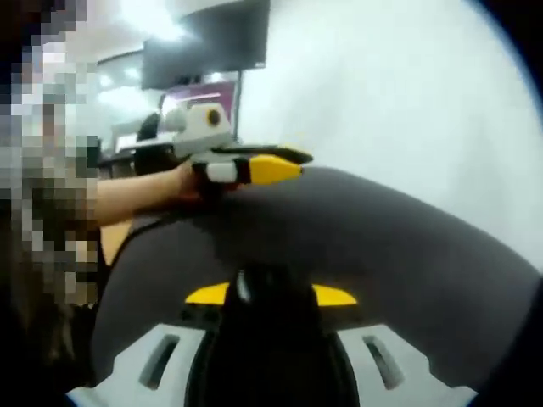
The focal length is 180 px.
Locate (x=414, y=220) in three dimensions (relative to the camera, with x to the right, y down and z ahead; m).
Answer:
(0.262, 0.031, 0.255)

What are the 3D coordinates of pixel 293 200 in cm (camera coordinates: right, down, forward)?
(3.8, -0.7, 32.1)

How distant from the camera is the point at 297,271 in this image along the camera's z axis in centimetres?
14.5

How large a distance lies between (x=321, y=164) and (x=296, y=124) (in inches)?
13.01

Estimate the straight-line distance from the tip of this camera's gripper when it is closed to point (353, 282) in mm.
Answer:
58

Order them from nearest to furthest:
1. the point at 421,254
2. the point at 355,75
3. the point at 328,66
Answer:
the point at 421,254, the point at 355,75, the point at 328,66

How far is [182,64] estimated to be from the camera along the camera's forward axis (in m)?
0.500

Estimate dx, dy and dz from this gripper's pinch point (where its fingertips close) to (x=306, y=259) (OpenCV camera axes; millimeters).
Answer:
(21, -3, 36)

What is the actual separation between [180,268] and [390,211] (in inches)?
13.79

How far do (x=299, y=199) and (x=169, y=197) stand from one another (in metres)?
0.221

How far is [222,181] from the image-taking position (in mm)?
187

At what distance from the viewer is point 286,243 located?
0.187 meters

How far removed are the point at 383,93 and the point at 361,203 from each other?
478 millimetres

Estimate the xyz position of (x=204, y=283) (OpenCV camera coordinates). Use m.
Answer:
(-0.053, 0.062, 0.123)

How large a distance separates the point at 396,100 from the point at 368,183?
0.324 m

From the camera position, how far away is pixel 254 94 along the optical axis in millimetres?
1543

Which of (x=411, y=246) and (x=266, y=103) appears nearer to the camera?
(x=411, y=246)

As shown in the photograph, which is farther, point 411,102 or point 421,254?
point 411,102

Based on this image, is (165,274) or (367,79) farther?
(367,79)

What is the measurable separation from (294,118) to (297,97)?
0.134 meters

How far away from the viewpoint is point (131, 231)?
175 millimetres

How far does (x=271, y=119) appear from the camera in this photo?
4.207 feet

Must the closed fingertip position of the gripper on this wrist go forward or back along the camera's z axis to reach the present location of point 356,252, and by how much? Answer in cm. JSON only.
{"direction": "forward", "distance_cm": 4.6}

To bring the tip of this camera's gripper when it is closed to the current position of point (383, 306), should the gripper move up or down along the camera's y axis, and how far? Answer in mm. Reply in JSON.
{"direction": "down", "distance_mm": 23}

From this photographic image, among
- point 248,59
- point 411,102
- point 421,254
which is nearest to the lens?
point 421,254

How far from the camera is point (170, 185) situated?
23.0cm

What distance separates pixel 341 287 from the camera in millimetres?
127
